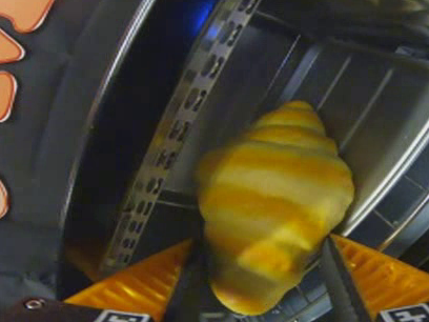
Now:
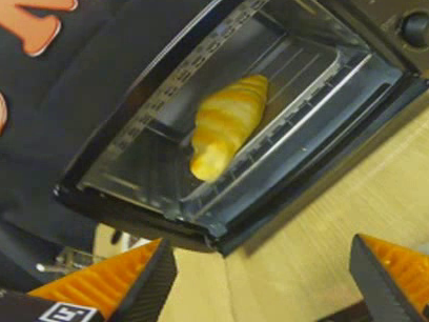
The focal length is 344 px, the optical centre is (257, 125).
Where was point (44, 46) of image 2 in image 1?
[8, 109]
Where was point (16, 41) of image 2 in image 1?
out of view
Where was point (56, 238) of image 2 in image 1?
hidden
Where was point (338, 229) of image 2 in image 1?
out of view
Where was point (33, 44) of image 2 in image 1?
out of view
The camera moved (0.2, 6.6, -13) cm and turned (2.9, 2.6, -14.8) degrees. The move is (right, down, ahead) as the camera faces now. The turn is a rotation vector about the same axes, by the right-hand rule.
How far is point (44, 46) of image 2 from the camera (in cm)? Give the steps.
In image 1: (8, 109)
Lens distortion: too large to triangulate
Estimated depth ≈ 61.5 cm
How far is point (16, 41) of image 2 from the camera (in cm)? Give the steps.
In image 1: out of view, so can't triangulate
Estimated depth ≈ 58.9 cm
